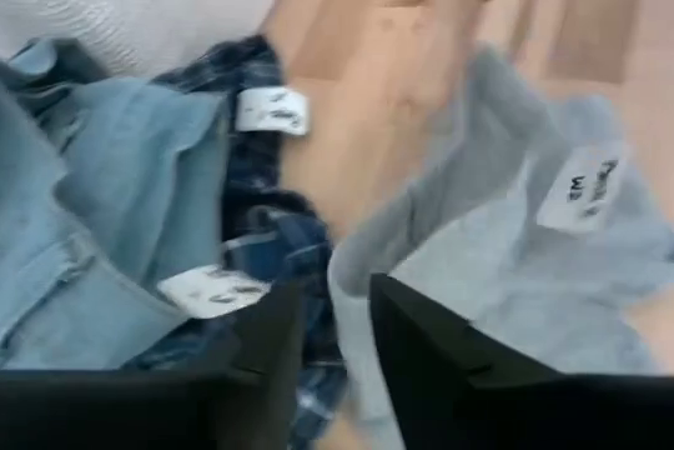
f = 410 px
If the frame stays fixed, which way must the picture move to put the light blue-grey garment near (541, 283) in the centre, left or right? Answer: left
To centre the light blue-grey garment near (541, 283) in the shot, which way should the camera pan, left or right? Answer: right
